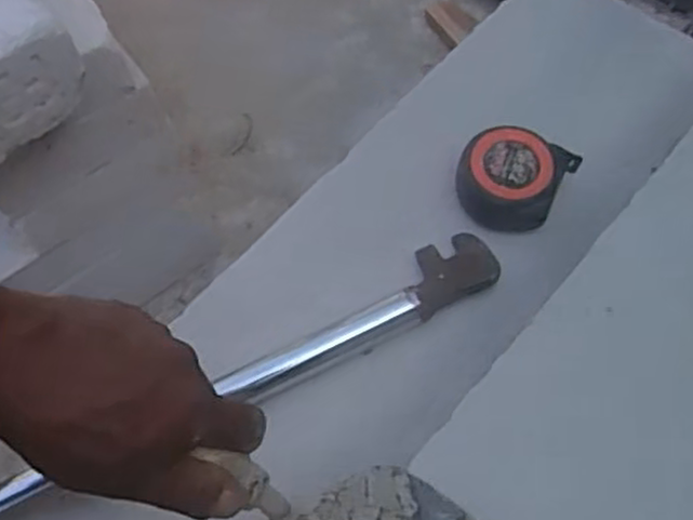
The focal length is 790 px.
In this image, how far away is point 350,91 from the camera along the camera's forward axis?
1248 mm

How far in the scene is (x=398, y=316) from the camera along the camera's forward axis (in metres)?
0.53

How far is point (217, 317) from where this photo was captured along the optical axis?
1.860ft

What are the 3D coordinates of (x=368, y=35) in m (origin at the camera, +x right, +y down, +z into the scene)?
(0.036, -0.371, 1.311)

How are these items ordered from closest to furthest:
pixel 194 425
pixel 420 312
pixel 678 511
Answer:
pixel 194 425
pixel 678 511
pixel 420 312

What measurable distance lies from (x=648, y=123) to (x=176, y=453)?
44.5 centimetres

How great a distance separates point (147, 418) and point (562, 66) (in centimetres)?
45.3

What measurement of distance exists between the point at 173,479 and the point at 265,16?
1145 mm

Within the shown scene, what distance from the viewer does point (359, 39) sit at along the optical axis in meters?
1.31

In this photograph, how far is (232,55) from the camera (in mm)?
1311

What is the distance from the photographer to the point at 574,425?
0.42 m

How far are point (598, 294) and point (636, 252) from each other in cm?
3.6

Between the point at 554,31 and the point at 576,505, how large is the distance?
0.40 meters

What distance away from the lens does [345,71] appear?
1.27m

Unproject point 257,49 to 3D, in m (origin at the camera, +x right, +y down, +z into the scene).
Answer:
(-0.147, -0.349, 1.319)

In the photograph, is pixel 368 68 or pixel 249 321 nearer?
pixel 249 321

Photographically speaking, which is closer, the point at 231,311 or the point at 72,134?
the point at 231,311

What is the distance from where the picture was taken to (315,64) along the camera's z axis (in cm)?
129.3

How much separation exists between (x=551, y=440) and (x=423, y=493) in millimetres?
75

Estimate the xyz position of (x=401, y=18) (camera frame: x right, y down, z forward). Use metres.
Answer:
(0.091, -0.399, 1.315)

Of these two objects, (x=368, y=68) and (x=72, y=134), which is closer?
(x=72, y=134)

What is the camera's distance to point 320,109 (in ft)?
4.06

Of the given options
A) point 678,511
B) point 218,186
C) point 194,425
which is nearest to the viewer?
point 194,425
